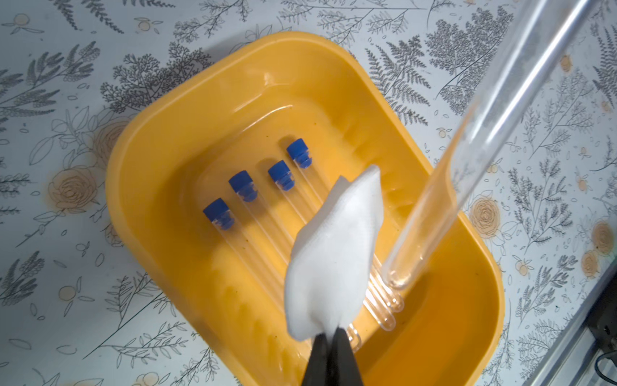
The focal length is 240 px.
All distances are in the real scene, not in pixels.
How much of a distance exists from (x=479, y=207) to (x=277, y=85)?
227mm

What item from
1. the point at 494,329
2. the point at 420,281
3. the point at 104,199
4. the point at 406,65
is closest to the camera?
the point at 494,329

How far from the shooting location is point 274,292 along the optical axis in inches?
7.48

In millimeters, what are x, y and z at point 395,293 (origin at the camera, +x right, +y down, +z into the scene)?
(78, 84, 210)

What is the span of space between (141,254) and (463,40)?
34.3 cm

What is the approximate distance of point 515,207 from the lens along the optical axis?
0.25 m

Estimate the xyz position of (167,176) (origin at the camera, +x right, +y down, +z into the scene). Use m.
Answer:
(-0.089, -0.009, 0.164)

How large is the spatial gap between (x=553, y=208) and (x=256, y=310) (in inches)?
13.27

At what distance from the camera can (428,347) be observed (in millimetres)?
183

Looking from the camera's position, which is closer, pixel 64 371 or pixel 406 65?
pixel 64 371

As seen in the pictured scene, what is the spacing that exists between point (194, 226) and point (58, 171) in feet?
0.31

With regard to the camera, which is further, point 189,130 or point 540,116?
point 540,116

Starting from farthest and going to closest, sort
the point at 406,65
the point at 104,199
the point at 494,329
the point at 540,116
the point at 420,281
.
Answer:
the point at 540,116 → the point at 406,65 → the point at 420,281 → the point at 104,199 → the point at 494,329

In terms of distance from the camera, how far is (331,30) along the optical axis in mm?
233

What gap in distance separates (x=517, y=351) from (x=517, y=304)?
0.04 meters

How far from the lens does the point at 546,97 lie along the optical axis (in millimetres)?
277

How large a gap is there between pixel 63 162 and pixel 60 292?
0.268 ft

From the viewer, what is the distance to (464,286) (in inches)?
7.30

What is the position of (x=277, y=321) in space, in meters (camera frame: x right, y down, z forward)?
(-0.023, 0.093, 0.189)

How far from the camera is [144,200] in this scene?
0.14m

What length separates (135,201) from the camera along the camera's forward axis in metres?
0.14

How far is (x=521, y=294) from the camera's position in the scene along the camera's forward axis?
9.41 inches

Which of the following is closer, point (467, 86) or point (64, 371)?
point (64, 371)
